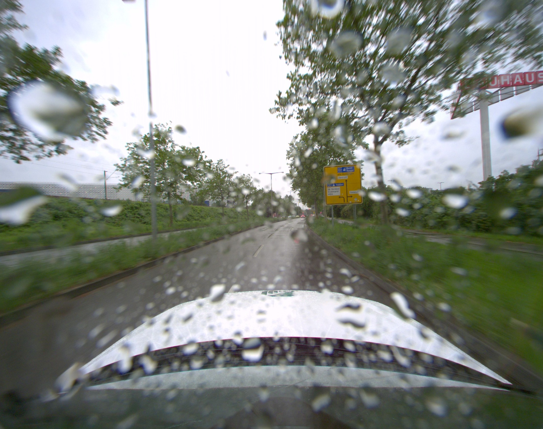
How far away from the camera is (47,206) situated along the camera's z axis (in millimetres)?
28143

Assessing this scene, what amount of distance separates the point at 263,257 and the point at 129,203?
45478 mm

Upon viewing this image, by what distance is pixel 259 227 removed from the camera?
22.9 metres

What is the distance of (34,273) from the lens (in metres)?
3.57

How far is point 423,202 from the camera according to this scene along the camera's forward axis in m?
16.3

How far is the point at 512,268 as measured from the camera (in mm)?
3987

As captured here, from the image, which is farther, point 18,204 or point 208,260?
point 18,204

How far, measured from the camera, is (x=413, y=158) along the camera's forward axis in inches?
558

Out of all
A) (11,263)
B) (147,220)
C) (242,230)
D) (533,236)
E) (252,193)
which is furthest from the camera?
(252,193)

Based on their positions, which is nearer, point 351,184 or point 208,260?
point 208,260

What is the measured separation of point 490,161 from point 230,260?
4330 centimetres

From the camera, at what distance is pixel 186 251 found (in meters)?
8.34

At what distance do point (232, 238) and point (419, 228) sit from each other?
45.6 ft

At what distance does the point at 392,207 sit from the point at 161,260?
72.1ft

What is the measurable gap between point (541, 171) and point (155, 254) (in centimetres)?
2190

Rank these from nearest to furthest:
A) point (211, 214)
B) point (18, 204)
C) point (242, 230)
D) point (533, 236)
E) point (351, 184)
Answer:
point (533, 236)
point (351, 184)
point (242, 230)
point (18, 204)
point (211, 214)

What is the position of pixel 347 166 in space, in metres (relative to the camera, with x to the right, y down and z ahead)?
(5.73, -3.67, 16.12)

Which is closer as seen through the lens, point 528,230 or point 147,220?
point 528,230

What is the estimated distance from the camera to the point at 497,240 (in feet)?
30.0

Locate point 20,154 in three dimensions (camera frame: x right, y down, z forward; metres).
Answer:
(-15.25, -3.48, 12.17)

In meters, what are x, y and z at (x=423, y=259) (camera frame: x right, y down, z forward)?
(3.40, 1.04, 4.67)

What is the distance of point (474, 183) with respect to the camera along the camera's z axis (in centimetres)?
1302

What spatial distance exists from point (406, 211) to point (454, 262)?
16.2 m
